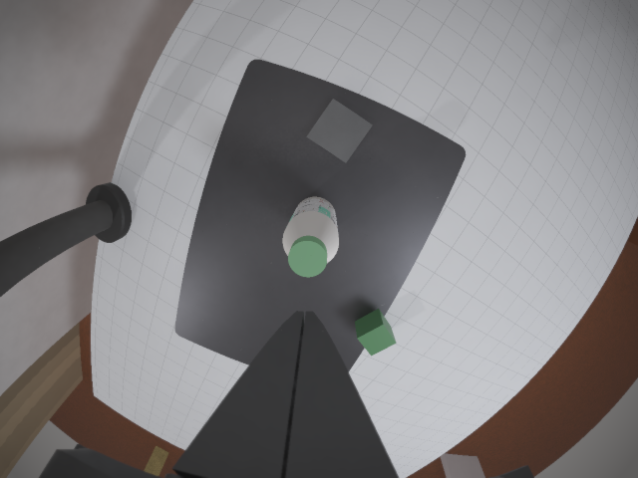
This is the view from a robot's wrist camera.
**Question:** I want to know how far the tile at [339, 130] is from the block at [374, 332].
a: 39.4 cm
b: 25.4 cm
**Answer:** b

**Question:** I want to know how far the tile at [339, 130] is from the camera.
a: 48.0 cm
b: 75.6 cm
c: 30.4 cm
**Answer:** c

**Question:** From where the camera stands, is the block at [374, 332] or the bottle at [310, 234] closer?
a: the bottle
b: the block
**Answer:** a

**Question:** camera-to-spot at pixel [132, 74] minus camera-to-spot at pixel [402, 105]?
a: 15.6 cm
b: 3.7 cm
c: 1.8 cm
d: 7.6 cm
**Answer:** a

